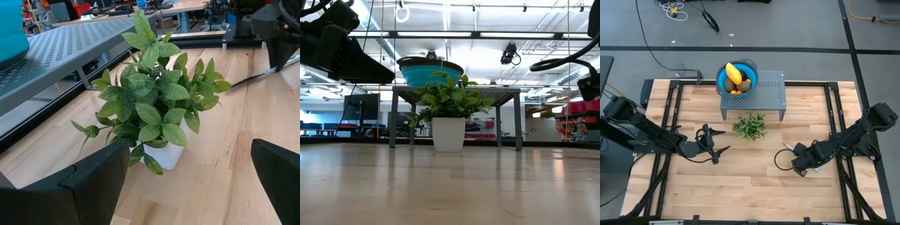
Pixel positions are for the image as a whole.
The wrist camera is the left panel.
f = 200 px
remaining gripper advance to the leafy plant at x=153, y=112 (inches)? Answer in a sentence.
Measured along the approach axis, the fingertips are short of the leafy plant at x=153, y=112 by 3 inches.

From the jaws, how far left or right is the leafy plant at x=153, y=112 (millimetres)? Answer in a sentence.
Measured sideways from the fingers, the position of the leafy plant at x=153, y=112 is 28 millimetres to the left.

